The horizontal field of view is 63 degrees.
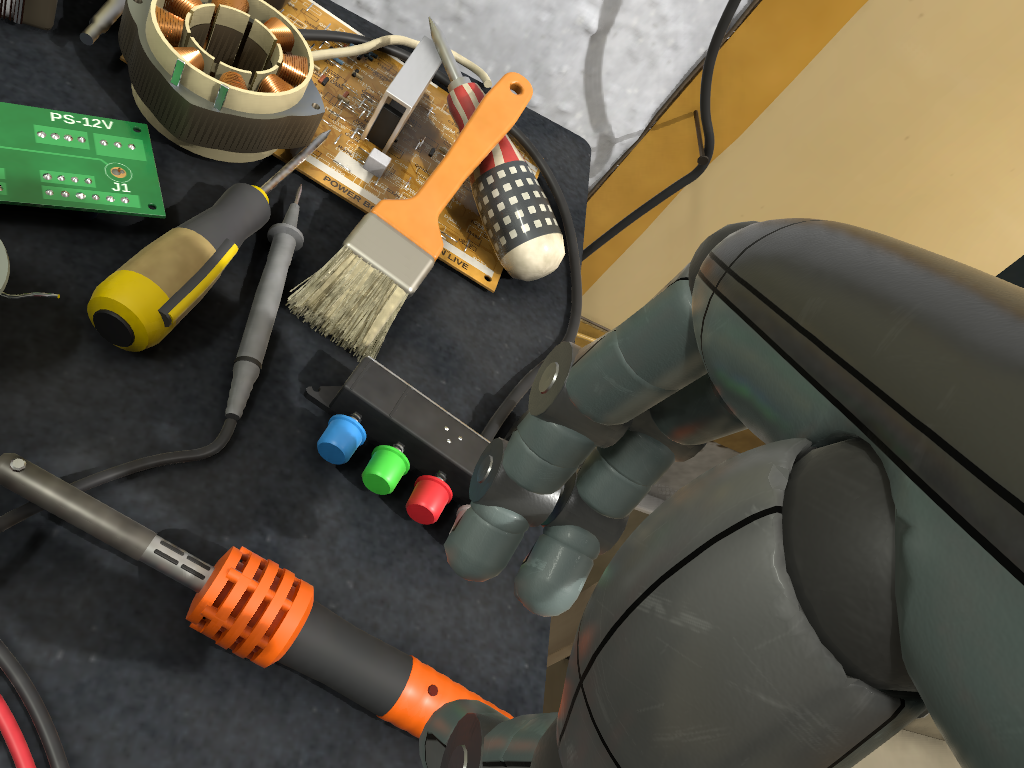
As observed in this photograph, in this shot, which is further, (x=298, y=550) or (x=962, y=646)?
(x=298, y=550)

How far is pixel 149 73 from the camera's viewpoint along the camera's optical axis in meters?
0.30

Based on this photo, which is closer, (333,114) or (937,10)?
(333,114)

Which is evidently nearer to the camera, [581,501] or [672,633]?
[672,633]

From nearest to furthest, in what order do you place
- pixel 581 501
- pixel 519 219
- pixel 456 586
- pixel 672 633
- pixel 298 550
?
pixel 672 633
pixel 581 501
pixel 298 550
pixel 456 586
pixel 519 219

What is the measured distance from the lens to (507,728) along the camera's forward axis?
143 millimetres

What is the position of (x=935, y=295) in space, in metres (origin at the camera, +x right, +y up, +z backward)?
(0.046, 0.010, -0.092)

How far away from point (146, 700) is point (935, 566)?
0.21 metres

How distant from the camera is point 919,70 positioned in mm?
498

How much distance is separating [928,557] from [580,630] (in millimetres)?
47

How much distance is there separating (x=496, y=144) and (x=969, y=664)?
327mm

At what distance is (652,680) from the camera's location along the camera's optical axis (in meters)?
0.09

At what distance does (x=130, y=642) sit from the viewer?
225 millimetres

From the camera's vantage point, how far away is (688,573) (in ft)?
0.30

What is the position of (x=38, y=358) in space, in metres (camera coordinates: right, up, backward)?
(-0.142, 0.008, -0.253)

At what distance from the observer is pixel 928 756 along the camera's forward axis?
144.0 cm

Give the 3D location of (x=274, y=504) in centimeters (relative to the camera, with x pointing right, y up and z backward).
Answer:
(-7.6, -3.8, -26.8)

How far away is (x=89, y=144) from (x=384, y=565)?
17.5 cm

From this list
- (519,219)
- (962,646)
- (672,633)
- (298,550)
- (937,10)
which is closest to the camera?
(962,646)

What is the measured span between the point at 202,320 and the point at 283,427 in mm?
47

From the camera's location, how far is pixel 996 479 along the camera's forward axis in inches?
2.74

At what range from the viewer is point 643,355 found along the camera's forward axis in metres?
0.16

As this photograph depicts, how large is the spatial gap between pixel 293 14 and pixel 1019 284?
549 mm
